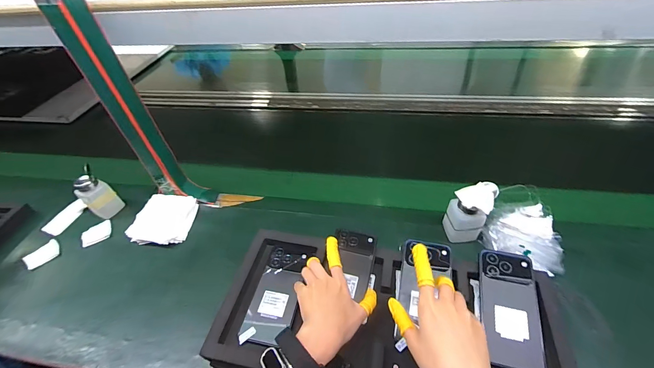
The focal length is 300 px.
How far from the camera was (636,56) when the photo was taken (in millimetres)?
1687

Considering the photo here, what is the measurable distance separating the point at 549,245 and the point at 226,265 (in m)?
0.606

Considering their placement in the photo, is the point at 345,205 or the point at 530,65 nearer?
the point at 345,205

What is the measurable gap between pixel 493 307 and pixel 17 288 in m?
0.840

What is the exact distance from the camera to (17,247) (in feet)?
2.063

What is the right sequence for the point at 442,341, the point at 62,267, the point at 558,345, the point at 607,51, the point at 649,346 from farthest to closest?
the point at 607,51
the point at 62,267
the point at 649,346
the point at 558,345
the point at 442,341

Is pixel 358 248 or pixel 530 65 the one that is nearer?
pixel 358 248

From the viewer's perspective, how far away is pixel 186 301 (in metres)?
0.546

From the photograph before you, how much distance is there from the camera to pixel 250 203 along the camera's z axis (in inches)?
27.18

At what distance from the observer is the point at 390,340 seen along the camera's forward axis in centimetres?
42.4

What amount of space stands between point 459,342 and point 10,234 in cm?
87.7

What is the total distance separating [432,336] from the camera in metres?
0.312

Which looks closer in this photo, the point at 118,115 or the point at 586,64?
the point at 118,115

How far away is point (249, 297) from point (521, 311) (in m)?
0.407

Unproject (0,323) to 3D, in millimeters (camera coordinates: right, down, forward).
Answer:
(-578, 247, 530)

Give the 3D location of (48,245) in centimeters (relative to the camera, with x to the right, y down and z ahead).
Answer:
(-58.6, 13.0, 63.0)

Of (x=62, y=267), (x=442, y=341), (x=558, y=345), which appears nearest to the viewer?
(x=442, y=341)

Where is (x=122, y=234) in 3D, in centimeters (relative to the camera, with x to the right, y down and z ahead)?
(-43.2, 10.7, 63.2)

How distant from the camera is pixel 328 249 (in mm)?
460

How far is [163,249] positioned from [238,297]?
231mm

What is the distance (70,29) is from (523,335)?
784 mm

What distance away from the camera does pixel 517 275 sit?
450mm

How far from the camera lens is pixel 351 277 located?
469mm
